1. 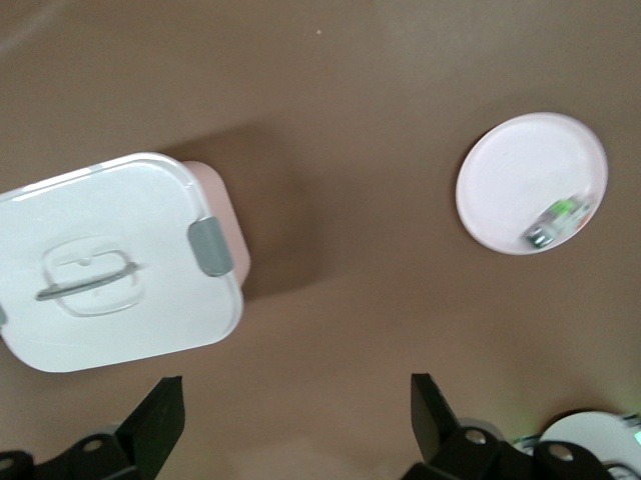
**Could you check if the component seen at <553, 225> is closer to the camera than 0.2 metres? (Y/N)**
N

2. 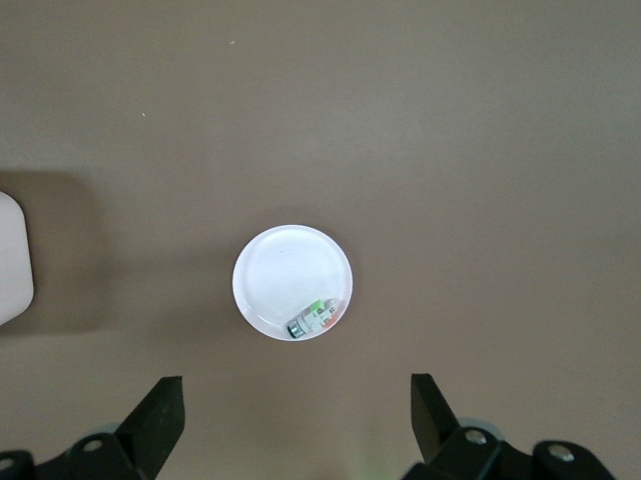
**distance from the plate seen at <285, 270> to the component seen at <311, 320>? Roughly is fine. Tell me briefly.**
Roughly 0.09 metres.

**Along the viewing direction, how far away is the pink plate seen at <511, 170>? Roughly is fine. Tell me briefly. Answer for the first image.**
Roughly 0.51 metres.

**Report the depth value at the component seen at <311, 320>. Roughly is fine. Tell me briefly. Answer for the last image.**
Close to 0.59 metres.

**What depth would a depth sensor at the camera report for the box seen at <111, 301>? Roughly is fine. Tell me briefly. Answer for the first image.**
The box seen at <111, 301> sits about 0.47 metres away.

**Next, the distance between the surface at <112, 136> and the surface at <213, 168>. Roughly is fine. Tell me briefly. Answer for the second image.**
About 0.16 metres, straight-line.

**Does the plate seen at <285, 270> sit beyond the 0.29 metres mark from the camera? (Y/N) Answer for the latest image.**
Y

